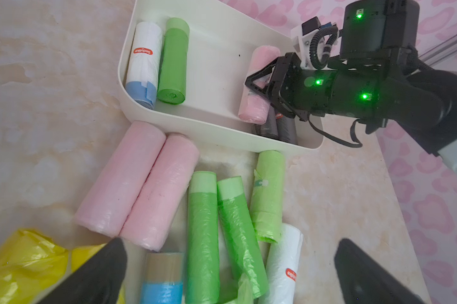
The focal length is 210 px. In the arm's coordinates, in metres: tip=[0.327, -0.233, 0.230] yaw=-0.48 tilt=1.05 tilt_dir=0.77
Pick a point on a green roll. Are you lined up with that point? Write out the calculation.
Green roll: pixel (174, 60)
Spot straight below the gripper: (146, 252)
Error right in the image ≈ -0.007 m (measured parallel to the ground, though from here the point appears right of the landing spot)
Error up in the image ≈ 0.254 m
Image right, in the arm's axes = (cos(yaw), sin(yaw)) = (cos(-0.48), sin(-0.48)) = (0.887, -0.462)
Image up, in the arm's axes = (-sin(yaw), cos(yaw)) = (0.462, 0.887)
Move = error right × image right + error up × image up = -0.007 × (0.887, -0.462) + 0.254 × (0.462, 0.887) = (0.111, 0.229) m
Goal = tip + move = (0.327, -0.233) + (0.111, 0.229) = (0.438, -0.004) m
Length of the move = √(0.111² + 0.229²) = 0.254 m
Lined up (within 0.02 m)? 0.254 ≥ 0.02, so no
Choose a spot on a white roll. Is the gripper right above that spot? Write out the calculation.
White roll: pixel (144, 60)
Spot straight below the gripper: (146, 252)
Error right in the image ≈ -0.049 m
Error up in the image ≈ 0.232 m
Image right, in the arm's axes = (cos(yaw), sin(yaw)) = (cos(-0.48), sin(-0.48)) = (0.887, -0.462)
Image up, in the arm's axes = (-sin(yaw), cos(yaw)) = (0.462, 0.887)
Move = error right × image right + error up × image up = -0.049 × (0.887, -0.462) + 0.232 × (0.462, 0.887) = (0.064, 0.228) m
Goal = tip + move = (0.327, -0.233) + (0.064, 0.228) = (0.391, -0.005) m
Length of the move = √(0.064² + 0.228²) = 0.237 m
Lined up (within 0.02 m)? 0.237 ≥ 0.02, so no
